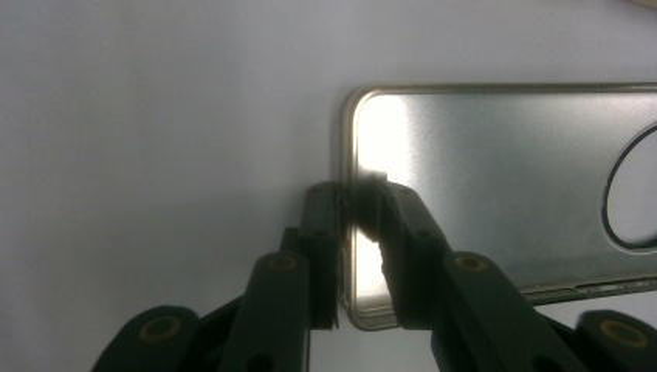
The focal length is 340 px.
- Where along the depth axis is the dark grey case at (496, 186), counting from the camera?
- 12.0 cm
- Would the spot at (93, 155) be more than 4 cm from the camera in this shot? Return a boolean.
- true
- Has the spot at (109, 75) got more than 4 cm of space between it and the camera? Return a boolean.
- true
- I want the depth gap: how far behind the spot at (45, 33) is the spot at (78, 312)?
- 2.0 cm
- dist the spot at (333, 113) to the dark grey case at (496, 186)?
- 6.5 cm
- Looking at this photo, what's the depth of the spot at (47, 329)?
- 10.0 cm
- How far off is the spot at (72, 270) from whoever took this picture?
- 9.7 cm
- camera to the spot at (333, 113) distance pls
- 10.0 cm
